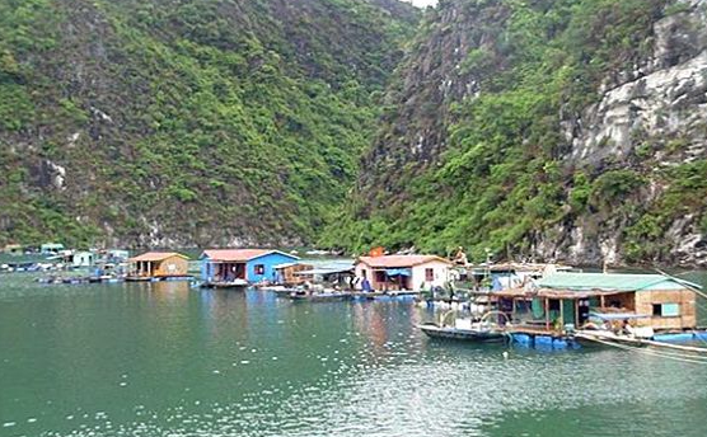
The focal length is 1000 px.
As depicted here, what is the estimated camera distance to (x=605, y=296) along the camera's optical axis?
1967 inches

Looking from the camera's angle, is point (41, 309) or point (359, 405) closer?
point (359, 405)

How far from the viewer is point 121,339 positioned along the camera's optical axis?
5574 cm

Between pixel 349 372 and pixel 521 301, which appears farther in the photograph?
pixel 521 301

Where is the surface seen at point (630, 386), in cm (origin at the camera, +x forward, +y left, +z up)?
(3780, -1048, -638)

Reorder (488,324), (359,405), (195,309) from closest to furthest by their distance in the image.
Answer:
(359,405), (488,324), (195,309)

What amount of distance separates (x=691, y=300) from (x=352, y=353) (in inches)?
663

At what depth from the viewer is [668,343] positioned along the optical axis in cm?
4570

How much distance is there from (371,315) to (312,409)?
98.1 feet

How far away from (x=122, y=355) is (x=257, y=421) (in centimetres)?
1712

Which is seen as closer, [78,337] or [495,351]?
[495,351]

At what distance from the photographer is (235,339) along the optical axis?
54.5 metres

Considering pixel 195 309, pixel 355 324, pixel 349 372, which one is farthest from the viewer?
pixel 195 309

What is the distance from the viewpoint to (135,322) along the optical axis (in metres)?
64.5

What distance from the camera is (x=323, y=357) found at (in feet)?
157

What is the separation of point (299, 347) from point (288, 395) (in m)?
12.7

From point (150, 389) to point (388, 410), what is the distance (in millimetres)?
10765

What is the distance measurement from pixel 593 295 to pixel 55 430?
87.6 ft

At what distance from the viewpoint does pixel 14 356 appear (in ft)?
166

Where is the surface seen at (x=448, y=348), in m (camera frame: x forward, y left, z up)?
(49.00, -4.65, -6.40)

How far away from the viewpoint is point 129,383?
138 feet

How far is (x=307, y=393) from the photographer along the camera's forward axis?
129 feet

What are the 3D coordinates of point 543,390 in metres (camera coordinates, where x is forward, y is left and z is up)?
(37.78, -7.20, -6.52)
